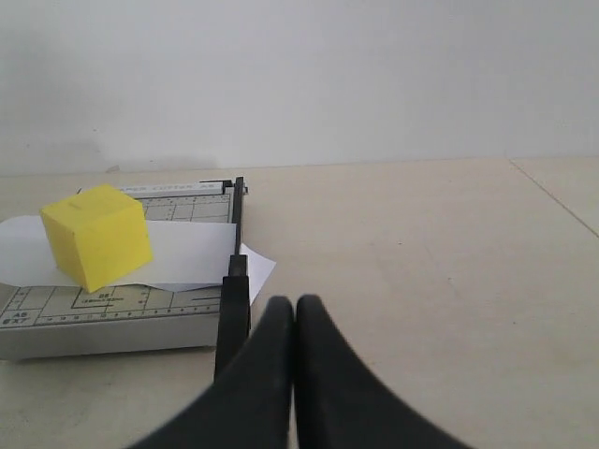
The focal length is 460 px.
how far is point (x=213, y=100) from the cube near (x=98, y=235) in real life 0.32 m
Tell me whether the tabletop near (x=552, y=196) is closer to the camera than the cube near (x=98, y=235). No
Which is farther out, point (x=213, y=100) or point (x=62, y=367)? Point (x=213, y=100)
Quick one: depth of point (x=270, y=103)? 0.66 m
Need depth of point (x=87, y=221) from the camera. 0.38 m
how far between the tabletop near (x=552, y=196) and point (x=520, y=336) 0.29 m
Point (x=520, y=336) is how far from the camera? 0.40 m
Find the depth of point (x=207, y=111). 0.66 m
